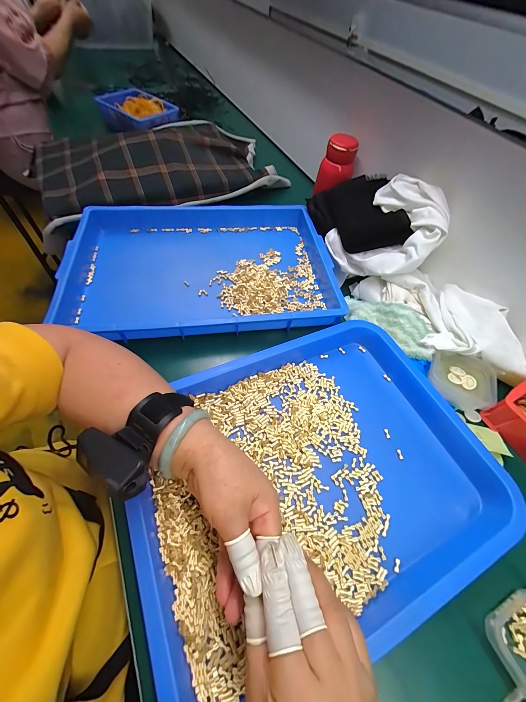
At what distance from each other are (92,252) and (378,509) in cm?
58.3

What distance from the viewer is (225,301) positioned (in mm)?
435

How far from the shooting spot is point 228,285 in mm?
456

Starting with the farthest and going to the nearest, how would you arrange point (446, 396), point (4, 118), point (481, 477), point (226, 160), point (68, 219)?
point (4, 118), point (226, 160), point (68, 219), point (446, 396), point (481, 477)

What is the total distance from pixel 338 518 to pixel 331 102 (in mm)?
1352

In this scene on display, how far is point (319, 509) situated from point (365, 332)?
0.246m

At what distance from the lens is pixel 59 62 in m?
0.717

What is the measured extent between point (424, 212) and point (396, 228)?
0.042 meters

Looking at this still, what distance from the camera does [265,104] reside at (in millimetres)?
1014

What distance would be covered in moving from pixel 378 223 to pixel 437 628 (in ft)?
1.641

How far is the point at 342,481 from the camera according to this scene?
30.7 cm

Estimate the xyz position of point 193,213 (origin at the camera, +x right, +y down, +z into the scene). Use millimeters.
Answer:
(-137, -271, 523)

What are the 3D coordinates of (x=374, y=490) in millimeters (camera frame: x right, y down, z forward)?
(128, 160, 304)

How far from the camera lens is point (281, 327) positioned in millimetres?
418

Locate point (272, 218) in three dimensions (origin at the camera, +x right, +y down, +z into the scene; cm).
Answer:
(1.9, -27.7, 55.3)

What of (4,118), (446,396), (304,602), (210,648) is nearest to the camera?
(304,602)

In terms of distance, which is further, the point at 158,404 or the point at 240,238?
the point at 240,238

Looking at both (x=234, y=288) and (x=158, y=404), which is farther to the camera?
(x=234, y=288)

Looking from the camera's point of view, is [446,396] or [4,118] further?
[4,118]

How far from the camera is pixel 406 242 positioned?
1.345ft

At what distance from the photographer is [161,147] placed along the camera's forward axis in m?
0.571

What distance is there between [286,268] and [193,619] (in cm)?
48.1

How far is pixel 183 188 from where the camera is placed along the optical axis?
0.564 meters
